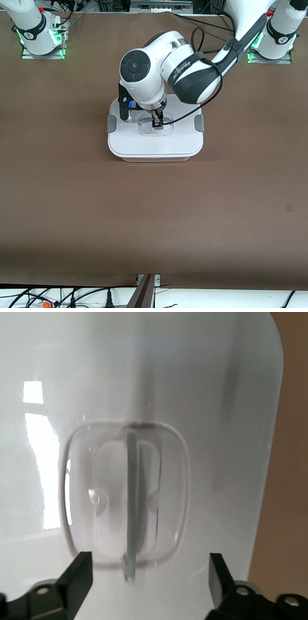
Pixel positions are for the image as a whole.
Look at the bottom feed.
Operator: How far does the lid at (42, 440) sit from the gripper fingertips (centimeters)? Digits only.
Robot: 12.2
